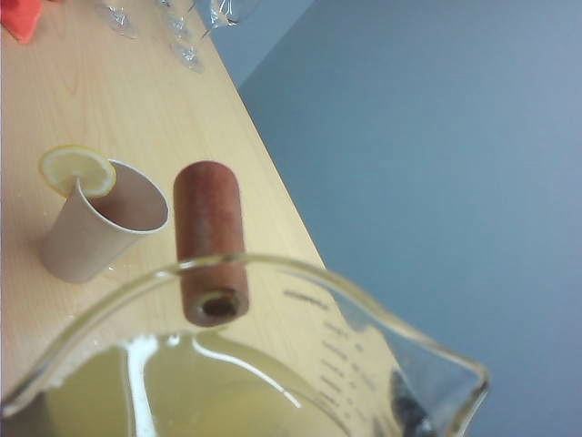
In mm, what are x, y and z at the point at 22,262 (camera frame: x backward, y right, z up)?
(-336, -221, -37)

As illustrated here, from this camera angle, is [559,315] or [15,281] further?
[559,315]

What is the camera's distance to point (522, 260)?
1363 millimetres

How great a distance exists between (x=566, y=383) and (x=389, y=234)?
2.451 feet

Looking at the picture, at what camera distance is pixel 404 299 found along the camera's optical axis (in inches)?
62.24

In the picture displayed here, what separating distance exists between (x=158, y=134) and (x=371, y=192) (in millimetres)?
1289

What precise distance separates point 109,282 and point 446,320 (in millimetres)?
1334

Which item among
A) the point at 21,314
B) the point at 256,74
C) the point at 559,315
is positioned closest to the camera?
the point at 21,314

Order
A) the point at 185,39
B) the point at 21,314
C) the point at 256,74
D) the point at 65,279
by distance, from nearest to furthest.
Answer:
the point at 21,314, the point at 65,279, the point at 185,39, the point at 256,74

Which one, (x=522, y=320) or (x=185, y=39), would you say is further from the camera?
(x=522, y=320)

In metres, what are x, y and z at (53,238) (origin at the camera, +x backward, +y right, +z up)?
(-0.334, -0.195, -0.018)

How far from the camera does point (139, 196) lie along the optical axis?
36.5cm

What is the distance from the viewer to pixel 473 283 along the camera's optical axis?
4.731ft

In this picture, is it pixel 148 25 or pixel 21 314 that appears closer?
pixel 21 314

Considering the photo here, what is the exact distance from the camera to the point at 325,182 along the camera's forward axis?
1.94 metres

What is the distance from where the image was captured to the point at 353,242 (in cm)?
177.3

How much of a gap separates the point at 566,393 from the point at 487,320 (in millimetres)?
291

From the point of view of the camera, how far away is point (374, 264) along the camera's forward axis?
66.48 inches

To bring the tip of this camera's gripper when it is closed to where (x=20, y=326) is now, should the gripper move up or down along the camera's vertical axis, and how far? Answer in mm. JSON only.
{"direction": "down", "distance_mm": 43}

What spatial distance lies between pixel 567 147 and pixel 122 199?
1.44 metres

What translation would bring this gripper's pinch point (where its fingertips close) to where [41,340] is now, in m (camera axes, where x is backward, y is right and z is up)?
(-0.214, -0.181, -0.055)

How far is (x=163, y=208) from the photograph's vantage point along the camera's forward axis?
35.7cm

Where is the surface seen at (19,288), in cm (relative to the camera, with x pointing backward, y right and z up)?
(-32.1, -21.4, -5.5)

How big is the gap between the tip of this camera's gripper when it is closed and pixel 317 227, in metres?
1.82

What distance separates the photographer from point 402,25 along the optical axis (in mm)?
1833

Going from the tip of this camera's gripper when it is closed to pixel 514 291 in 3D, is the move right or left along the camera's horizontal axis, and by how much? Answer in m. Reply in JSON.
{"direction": "right", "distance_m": 0.723}

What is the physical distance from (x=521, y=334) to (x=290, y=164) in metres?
1.26
